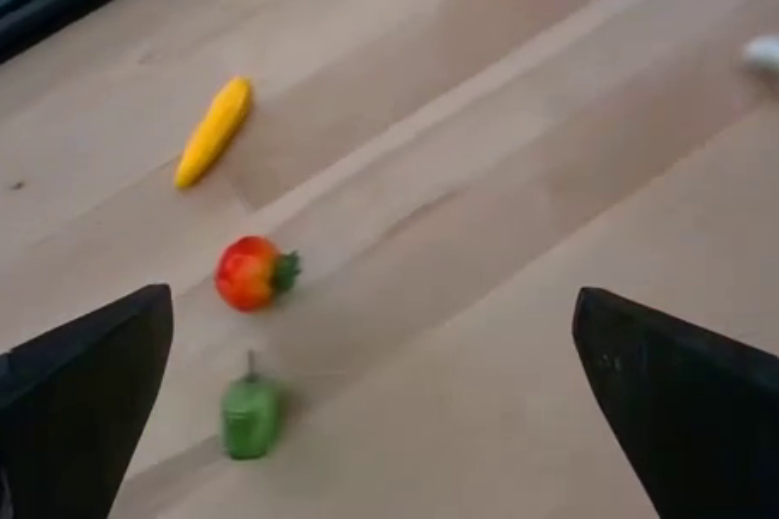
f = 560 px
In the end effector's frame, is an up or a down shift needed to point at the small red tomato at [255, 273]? down
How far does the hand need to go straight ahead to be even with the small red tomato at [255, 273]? 0.119 m
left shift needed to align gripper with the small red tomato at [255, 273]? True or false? true
